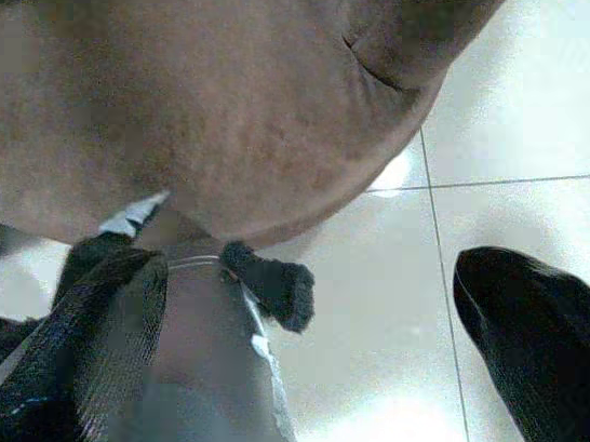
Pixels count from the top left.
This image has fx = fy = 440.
camera-to-spot at (182, 55) distance (mm): 422
the spot at (411, 251) z distance from camera (mm): 812
the spot at (560, 376) distance from viewpoint (mm): 70
the spot at (564, 214) or the spot at (262, 10) in front: spot at (262, 10)
the spot at (536, 179) depth (from camera) (mm): 851
depth to the spot at (13, 95) (mm): 401
